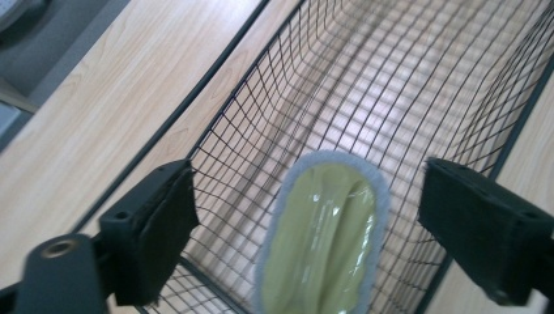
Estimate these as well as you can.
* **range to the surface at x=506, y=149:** 5.2 inches
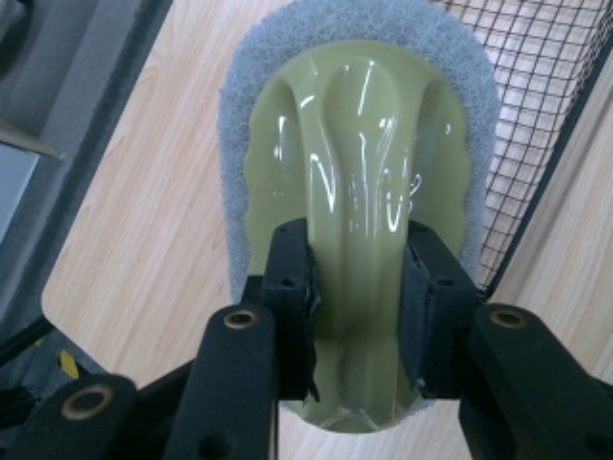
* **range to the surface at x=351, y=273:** 3.6 inches
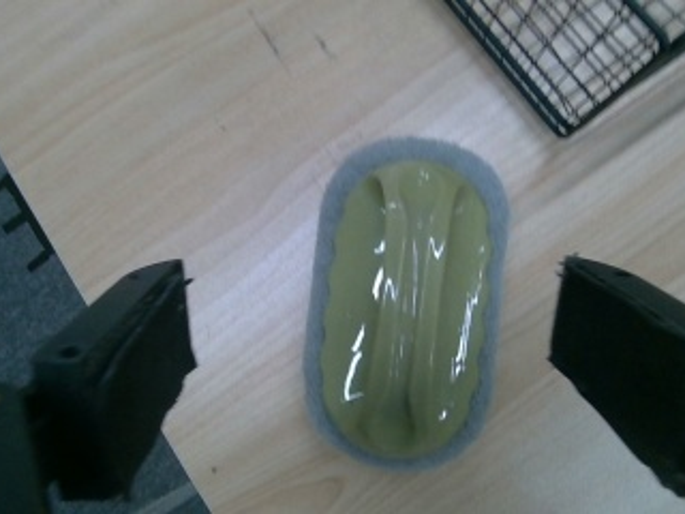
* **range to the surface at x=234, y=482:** 8.3 inches
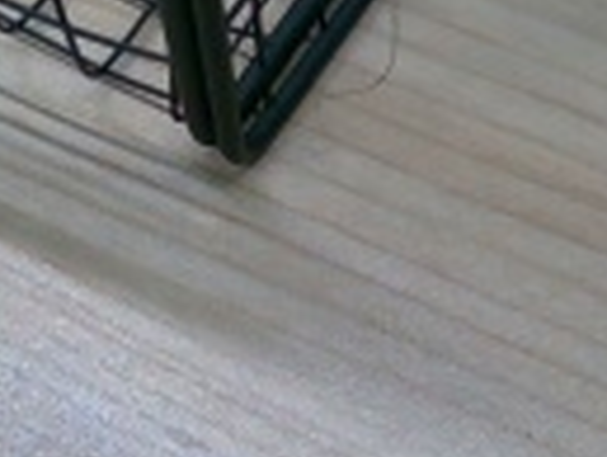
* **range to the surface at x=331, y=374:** 4.1 inches
